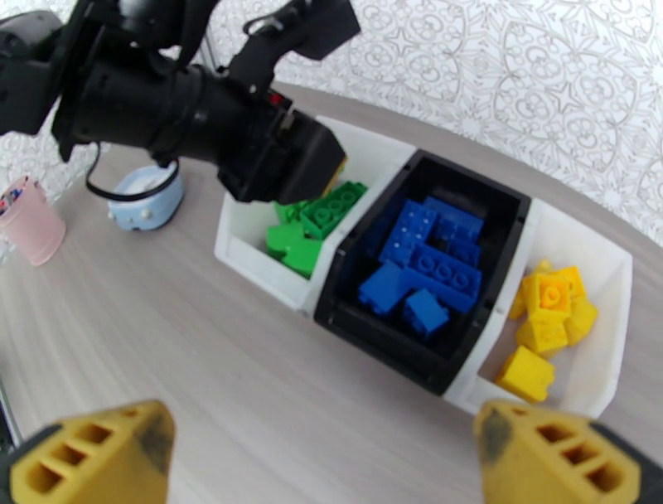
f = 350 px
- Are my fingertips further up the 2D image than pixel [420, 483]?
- yes
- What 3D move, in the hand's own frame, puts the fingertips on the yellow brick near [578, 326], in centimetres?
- right: 21.7 cm, down: 8.0 cm and forward: 12.4 cm
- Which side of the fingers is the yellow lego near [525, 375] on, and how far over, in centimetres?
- right: 15.0 cm
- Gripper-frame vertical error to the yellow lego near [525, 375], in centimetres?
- down: 10.1 cm
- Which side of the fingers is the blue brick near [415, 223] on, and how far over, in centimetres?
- right: 7.6 cm
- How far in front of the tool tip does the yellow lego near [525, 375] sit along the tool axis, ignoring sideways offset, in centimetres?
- around 9.8 cm
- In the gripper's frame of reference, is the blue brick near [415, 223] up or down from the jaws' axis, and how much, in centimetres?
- down: 3.2 cm
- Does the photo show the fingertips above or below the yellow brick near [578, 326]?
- below
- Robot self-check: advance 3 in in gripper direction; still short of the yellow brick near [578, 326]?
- yes
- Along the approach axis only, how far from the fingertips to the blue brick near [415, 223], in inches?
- around 9.1 in
